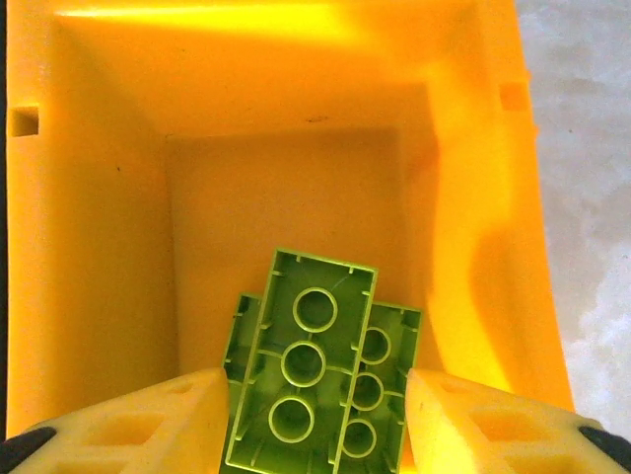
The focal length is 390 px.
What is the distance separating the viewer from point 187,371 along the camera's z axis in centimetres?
15.3

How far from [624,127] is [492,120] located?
0.430 ft

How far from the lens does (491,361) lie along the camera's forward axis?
0.328 feet

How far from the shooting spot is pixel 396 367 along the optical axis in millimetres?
139

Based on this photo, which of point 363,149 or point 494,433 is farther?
point 363,149

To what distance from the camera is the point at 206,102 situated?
0.438ft

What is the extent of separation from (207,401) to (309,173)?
10.7cm

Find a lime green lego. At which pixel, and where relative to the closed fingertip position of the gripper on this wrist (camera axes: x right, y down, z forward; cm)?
[307,360], offset (-0.3, 0.1, 2.5)

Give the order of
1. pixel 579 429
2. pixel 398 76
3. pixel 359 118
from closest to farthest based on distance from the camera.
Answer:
pixel 579 429 → pixel 398 76 → pixel 359 118

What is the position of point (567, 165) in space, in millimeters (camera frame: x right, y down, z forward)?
(113, -34, 172)

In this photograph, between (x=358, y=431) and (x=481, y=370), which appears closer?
(x=481, y=370)

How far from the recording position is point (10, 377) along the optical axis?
0.259 ft

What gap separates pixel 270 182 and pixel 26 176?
3.59 inches

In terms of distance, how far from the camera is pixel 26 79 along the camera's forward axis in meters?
0.09

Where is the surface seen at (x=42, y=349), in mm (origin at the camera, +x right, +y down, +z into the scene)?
(-57, 22, 80)

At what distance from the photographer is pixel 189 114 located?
14.2 cm

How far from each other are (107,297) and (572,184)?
0.19 metres

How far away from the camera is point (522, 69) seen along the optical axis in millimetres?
91
